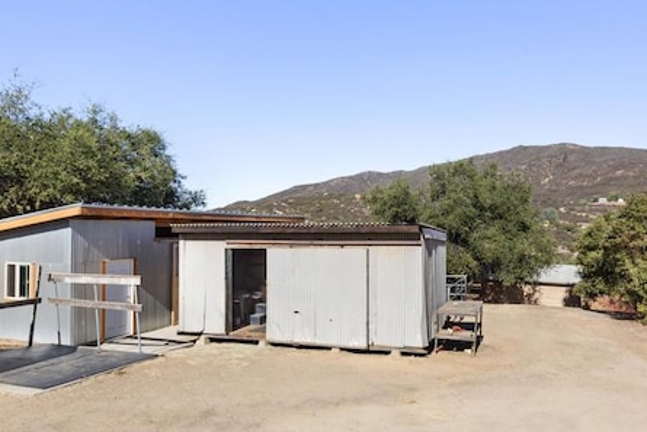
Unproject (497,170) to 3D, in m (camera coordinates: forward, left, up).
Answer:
(32.05, -10.54, 2.71)

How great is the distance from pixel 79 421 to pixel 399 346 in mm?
7383

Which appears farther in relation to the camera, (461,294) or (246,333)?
(461,294)

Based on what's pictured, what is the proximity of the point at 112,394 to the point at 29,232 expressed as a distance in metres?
6.97

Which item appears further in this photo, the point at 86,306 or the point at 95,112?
the point at 95,112

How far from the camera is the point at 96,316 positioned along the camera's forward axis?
15.3m

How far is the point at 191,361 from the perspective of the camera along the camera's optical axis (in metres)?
13.5

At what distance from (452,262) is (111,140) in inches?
783

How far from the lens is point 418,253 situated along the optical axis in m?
13.6

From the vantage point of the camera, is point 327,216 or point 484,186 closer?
point 484,186

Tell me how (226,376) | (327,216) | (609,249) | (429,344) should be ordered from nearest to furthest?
1. (226,376)
2. (429,344)
3. (609,249)
4. (327,216)

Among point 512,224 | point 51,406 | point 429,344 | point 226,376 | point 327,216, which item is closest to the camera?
point 51,406

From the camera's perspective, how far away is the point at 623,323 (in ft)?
65.7

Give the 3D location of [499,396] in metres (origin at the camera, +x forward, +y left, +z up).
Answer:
(10.46, -3.38, -3.44)

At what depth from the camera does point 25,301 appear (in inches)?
553

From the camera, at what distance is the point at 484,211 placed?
29.1 m

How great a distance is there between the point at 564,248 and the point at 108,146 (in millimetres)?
38175

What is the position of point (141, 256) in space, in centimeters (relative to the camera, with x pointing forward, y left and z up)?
(1712, 553, -122)

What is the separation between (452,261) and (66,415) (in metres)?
21.6

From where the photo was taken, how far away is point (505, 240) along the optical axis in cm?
2778

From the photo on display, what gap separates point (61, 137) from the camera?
25931 mm

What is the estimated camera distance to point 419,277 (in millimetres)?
13589

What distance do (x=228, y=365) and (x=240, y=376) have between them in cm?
98
